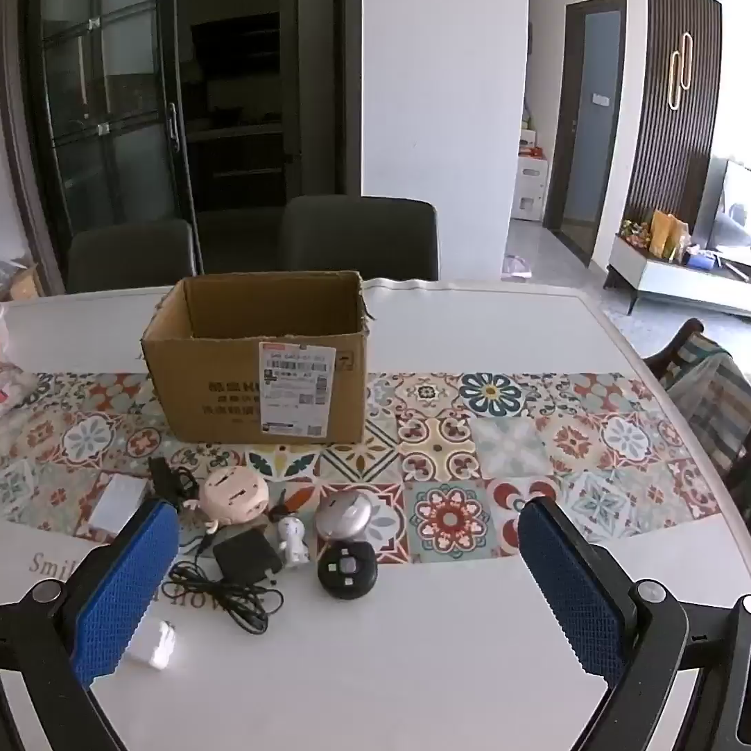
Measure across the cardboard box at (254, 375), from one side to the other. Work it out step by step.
True size ≈ 20.6 cm
Edges: (253, 273), (256, 443)
Size in pixels = √((256 − 253)² + (443 − 273)²) = 170 px
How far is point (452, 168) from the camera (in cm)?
144.7
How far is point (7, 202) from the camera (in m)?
1.417
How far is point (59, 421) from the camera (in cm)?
52.6
